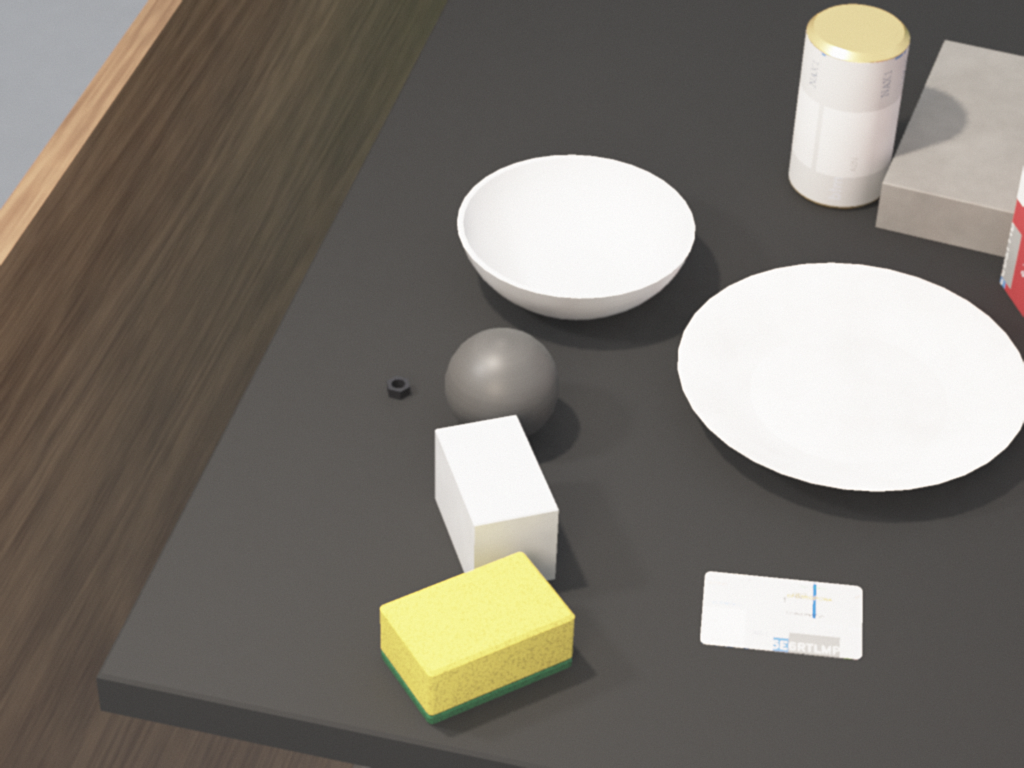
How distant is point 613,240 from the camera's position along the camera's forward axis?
1.51 metres

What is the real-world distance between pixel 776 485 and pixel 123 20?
2.26m

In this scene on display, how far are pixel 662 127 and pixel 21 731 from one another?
598 mm

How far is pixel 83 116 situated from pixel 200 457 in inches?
14.60

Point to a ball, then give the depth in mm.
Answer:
(502,379), 1322 mm

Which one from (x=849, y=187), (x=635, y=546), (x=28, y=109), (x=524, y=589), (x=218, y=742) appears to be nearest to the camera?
(x=524, y=589)

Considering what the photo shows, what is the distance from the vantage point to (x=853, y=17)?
1504 millimetres

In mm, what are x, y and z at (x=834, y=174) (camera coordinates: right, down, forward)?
(212, -138, 1529)

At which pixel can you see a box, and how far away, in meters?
(495, 495), 1.255 meters

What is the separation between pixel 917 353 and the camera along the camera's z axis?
143.1 cm

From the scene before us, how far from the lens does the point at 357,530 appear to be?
130.9 cm

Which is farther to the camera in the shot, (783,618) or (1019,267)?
(1019,267)

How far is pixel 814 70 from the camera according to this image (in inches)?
58.82

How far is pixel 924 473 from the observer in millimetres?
1331

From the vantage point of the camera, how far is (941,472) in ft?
4.35

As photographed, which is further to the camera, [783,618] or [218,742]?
[218,742]

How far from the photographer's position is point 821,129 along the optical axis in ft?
4.96

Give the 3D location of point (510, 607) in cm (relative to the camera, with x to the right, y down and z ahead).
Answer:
(-0.1, 11.6, 121.2)

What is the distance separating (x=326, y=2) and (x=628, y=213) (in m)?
0.38
